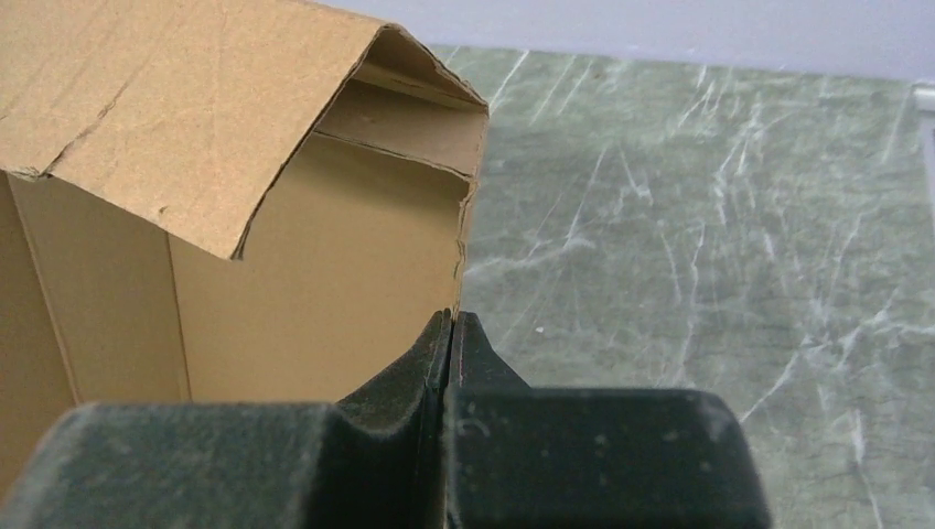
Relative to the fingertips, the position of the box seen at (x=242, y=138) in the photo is higher.
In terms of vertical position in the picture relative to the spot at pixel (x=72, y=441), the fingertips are further up.
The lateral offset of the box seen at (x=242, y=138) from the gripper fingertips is 4.0cm to the left.
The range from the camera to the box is 9.4cm.
